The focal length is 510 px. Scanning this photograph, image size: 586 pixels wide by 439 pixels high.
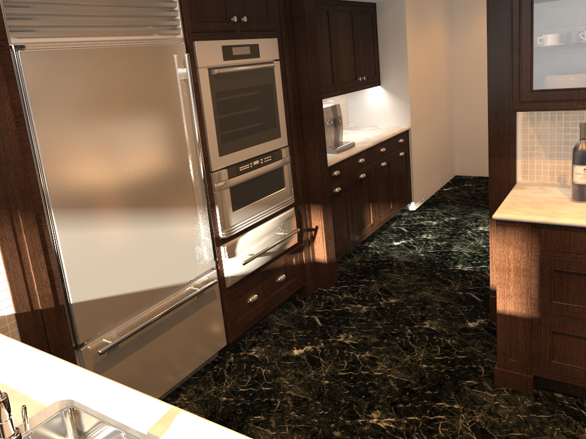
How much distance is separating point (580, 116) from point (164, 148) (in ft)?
7.00

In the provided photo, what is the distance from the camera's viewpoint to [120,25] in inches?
87.5

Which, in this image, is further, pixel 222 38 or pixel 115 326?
pixel 222 38

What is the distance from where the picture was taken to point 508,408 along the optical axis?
248cm

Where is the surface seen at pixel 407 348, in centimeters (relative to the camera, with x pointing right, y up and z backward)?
(66, -75, -302)

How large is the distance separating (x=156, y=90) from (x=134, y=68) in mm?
157

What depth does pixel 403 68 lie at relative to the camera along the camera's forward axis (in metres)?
4.99

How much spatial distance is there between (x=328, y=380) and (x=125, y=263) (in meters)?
1.25

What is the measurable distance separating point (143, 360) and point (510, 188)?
217 centimetres

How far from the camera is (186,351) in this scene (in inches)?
109

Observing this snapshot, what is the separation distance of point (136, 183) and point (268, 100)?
113 cm

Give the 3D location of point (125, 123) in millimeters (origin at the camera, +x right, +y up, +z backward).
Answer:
(-764, 437, -2275)

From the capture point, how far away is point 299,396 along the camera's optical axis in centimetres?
271

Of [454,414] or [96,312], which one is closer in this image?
[96,312]

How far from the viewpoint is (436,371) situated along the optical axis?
9.19ft

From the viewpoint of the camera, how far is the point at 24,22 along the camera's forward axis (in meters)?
1.87

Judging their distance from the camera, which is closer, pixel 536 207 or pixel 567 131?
pixel 536 207

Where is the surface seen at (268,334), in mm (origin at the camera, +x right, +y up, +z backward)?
(-156, -731, -3325)

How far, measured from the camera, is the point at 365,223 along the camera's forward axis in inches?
177

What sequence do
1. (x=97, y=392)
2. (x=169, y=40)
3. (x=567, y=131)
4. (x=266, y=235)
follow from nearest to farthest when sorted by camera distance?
1. (x=97, y=392)
2. (x=169, y=40)
3. (x=567, y=131)
4. (x=266, y=235)

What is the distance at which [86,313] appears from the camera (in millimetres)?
2226

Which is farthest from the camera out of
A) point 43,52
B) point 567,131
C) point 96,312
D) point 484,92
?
point 484,92

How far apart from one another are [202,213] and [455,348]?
1.63 m
